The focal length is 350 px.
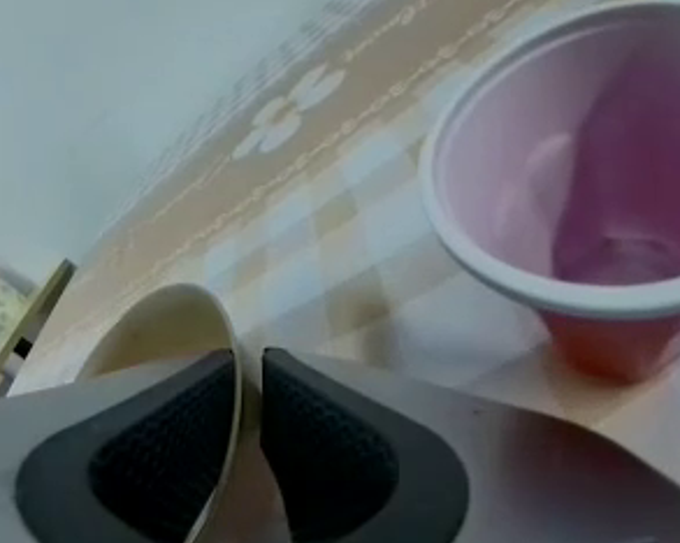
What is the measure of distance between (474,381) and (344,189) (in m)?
0.147

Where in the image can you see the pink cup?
(625, 170)

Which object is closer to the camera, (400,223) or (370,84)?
(400,223)

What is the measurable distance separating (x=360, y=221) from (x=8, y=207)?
4.938 feet

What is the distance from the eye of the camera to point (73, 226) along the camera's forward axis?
1071 millimetres

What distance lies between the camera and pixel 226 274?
0.845 feet

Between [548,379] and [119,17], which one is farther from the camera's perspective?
[119,17]

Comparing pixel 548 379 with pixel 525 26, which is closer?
pixel 548 379

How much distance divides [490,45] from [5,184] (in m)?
1.512

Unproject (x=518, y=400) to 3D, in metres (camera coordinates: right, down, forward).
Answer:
(0.056, 0.041, 0.111)

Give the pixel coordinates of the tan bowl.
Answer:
(149, 342)

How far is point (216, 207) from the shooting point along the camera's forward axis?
1.150 ft

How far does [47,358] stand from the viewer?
0.404m

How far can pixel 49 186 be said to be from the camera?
3.087ft

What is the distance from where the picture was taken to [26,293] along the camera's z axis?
1275 mm

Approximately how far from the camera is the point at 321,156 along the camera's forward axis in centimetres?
27.7

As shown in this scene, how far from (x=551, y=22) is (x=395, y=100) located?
0.124 m

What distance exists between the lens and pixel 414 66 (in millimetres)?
267

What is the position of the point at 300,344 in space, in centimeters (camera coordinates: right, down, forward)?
(-1.9, 3.7, 17.8)
